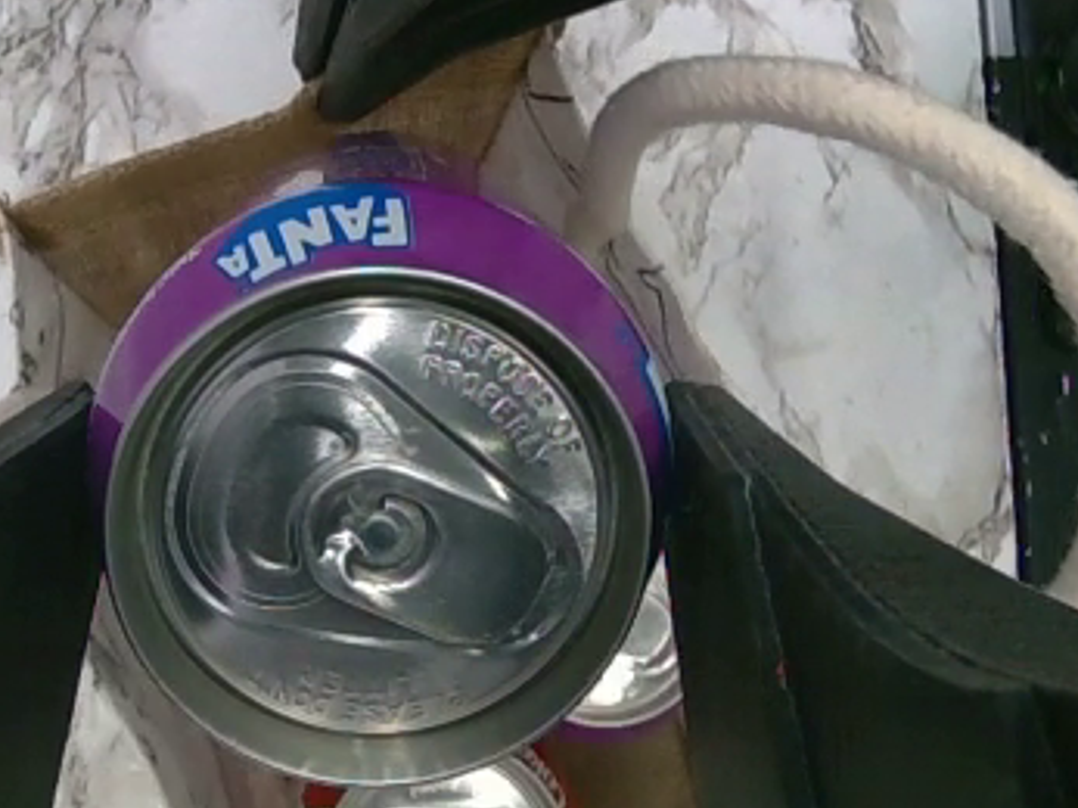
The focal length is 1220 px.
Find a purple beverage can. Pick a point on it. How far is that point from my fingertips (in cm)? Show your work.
Where the fingertips would meet: pixel (387, 413), depth ≈ 14.9 cm
Purple beverage can: pixel (383, 430), depth ≈ 12.0 cm
Forward = object depth - fingertip depth = 12.0 - 14.9 = -2.9 cm
Right of the fingertips ≈ 0.1 cm
Down from the fingertips ≈ -0.2 cm
Straight-line distance = sqrt(forward^2 + right^2 + down^2) = sqrt((-2.9)^2 + 0.1^2 + (-0.2)^2) = 2.9 cm
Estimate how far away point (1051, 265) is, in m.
0.167
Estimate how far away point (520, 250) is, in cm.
12.7
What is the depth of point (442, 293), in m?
0.120
